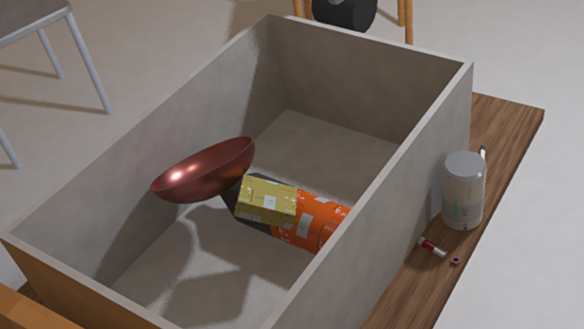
<question>Work out how far the bowl seen at (203, 165) is from the camera's viewpoint. Answer in meters. Reply in plain English.</question>
<answer>Roughly 1.104 m from the viewpoint.</answer>
<question>the depth at the box seen at (267, 202) in meters? Reply in plain English.</question>
<answer>I'd estimate 0.951 m.</answer>
<question>How far into the scene is the battery seen at (432, 248), counting from the camera in meters? Reply in plain English.</question>
<answer>Approximately 1.008 m.</answer>
<question>Tell me the distance from the viewpoint to the can seen at (462, 189). Answer in meters. Reply in plain English.</question>
<answer>Estimated at 0.974 m.</answer>
<question>What depth does the camera see pixel (184, 295) at in meters? Reply in plain English.</question>
<answer>About 1.027 m from the camera.</answer>
<question>Estimate how far the bowl seen at (203, 165) lies from the battery seen at (432, 248) in the physical scene. Answer in meters. Reply in plain English.</question>
<answer>That's roughly 0.400 m.</answer>
<question>How far is the can seen at (462, 189) away from pixel (276, 86) in meters? Reply in plain English.</question>
<answer>Straight line: 0.461 m.</answer>
